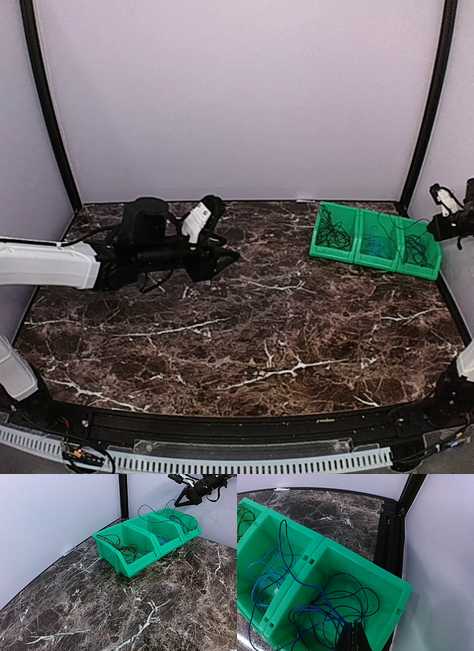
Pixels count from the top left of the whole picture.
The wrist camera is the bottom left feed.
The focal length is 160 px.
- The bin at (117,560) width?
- 15.7 centimetres
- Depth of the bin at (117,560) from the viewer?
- 39.9 centimetres
